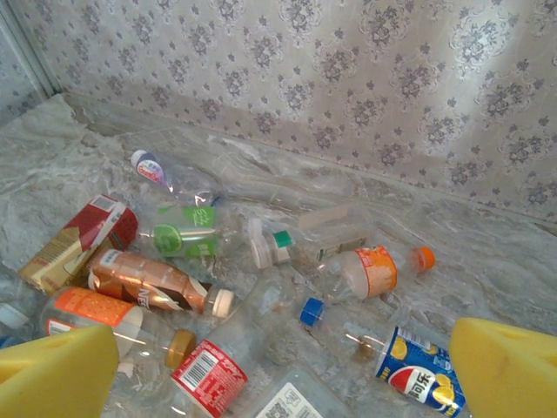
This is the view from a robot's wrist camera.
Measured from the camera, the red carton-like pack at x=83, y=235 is 41 cm away.
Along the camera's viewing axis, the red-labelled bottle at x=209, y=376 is 31 cm out.
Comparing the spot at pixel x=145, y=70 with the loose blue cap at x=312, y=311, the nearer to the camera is the loose blue cap at x=312, y=311.
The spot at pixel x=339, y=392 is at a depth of 36 cm.
